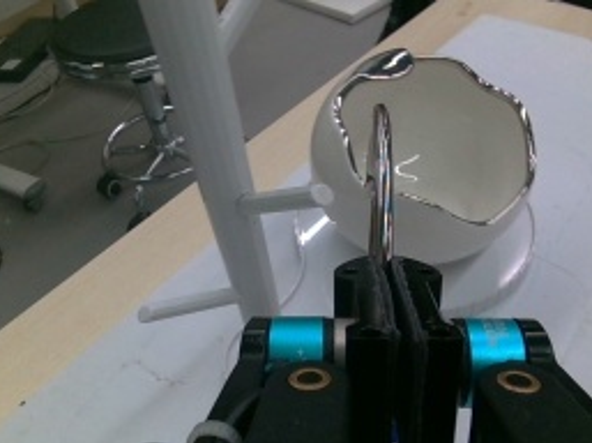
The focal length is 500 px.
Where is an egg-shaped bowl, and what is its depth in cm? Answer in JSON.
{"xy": [434, 158], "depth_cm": 33.2}
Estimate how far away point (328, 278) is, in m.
0.32
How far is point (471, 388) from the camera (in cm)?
8.1
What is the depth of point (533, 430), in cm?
6.1
